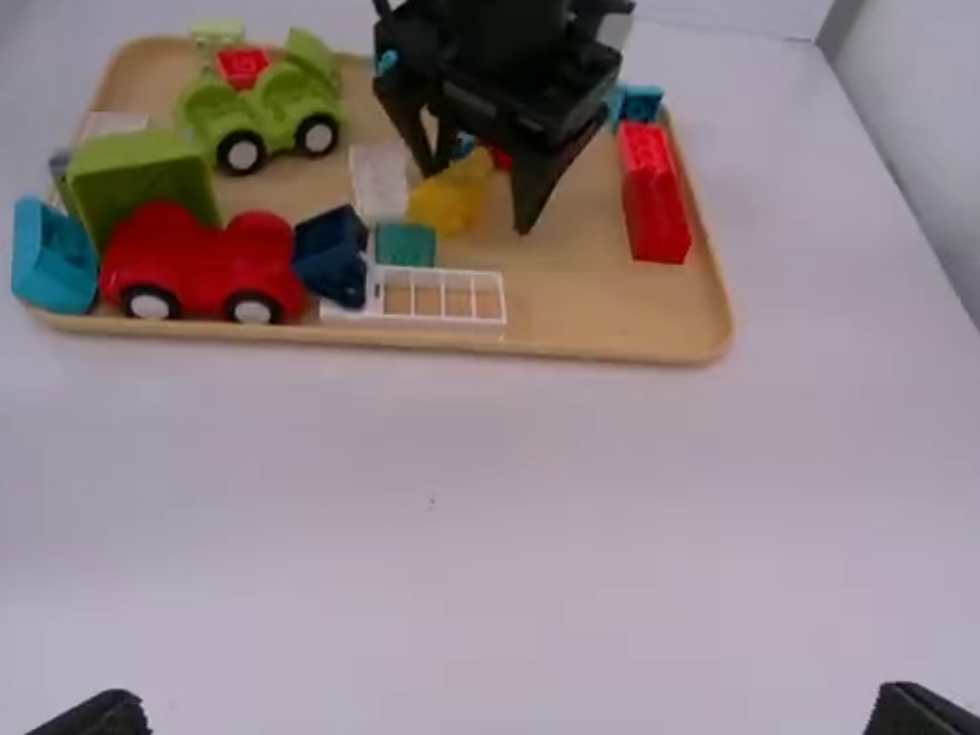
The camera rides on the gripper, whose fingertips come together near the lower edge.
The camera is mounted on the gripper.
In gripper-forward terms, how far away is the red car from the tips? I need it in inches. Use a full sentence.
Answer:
Moving straight along its axis, the tool tip reaches the level of the red car after 11.4 inches.
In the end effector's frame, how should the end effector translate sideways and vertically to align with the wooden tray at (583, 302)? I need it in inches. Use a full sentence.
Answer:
Move the gripper 1.6 inches to the right and 1.5 inches down.
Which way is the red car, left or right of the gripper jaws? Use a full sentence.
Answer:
With the gripper as reference, the red car sits to the left.
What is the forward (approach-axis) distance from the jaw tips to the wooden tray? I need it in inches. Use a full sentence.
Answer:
Moving straight along its axis, the tool tip reaches the level of the wooden tray after 14.1 inches.
